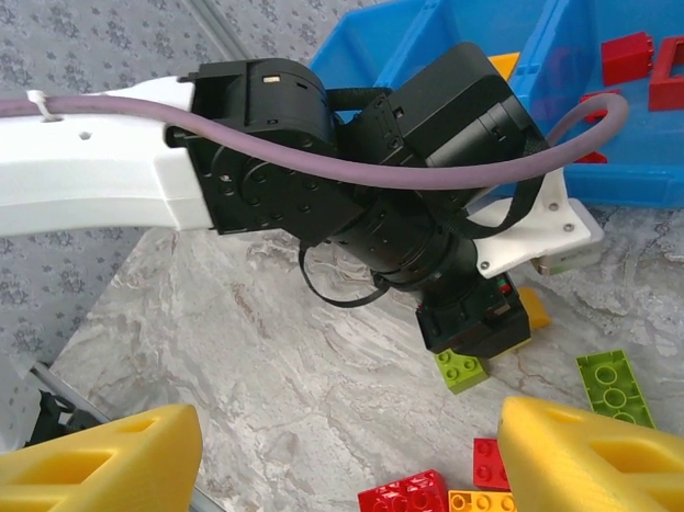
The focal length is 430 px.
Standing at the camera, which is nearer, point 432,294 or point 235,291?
point 432,294

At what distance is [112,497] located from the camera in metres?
0.061

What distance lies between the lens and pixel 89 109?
0.614 ft

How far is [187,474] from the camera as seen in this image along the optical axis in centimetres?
8.7

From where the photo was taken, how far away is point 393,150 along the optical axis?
203 mm

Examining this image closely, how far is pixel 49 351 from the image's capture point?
741 millimetres

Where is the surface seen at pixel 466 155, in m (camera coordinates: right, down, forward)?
(0.058, -0.048, 0.201)

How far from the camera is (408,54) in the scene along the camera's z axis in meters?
0.465

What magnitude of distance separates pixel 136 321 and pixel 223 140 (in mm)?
557

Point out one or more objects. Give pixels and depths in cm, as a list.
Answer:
- flat green brick (613, 387): 28.8 cm

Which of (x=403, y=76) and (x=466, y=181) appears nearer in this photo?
(x=466, y=181)

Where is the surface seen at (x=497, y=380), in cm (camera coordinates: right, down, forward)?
(12.6, 10.1, 34.3)

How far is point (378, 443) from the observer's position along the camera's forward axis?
0.364 m

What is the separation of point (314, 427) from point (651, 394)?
10.68 inches

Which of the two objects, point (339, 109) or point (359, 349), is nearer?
point (339, 109)

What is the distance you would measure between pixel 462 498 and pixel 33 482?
294 mm

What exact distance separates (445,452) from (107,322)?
1.888 ft

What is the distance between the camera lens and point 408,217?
0.759ft
